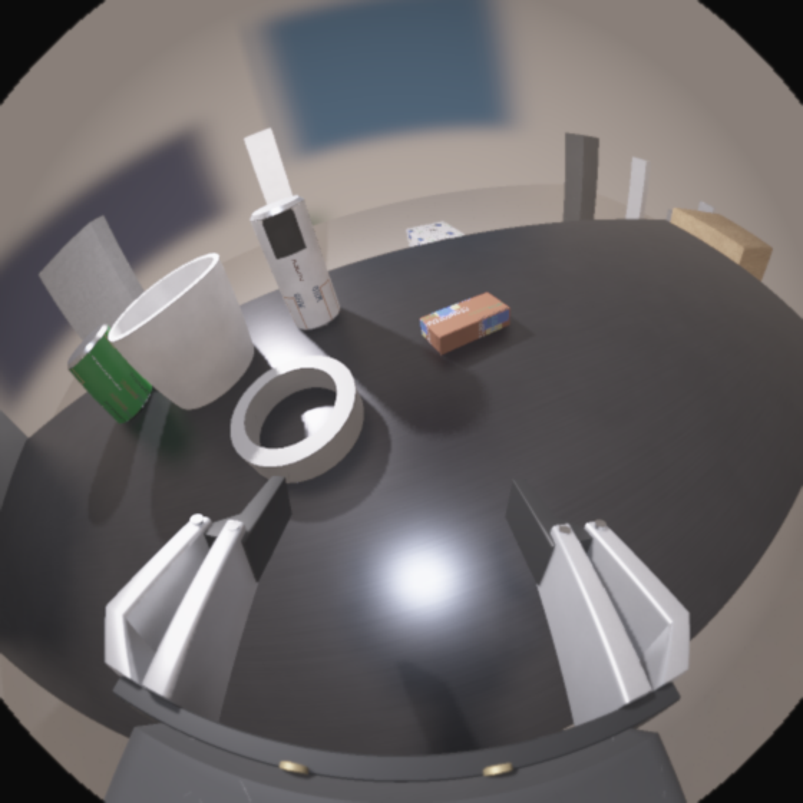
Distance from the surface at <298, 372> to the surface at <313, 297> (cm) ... 9
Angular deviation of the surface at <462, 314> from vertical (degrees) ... 90
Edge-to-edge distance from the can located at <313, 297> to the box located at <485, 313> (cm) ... 10
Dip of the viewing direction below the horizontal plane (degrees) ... 49
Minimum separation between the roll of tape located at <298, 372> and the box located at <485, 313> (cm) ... 7
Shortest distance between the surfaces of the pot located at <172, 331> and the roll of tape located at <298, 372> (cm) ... 5
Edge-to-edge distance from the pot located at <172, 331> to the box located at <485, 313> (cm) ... 18
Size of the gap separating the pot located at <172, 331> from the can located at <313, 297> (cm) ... 4
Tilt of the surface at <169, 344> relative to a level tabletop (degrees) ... 86
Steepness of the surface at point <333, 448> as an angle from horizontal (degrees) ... 89
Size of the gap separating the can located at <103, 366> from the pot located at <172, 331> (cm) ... 4
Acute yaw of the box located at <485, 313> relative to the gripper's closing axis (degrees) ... 26
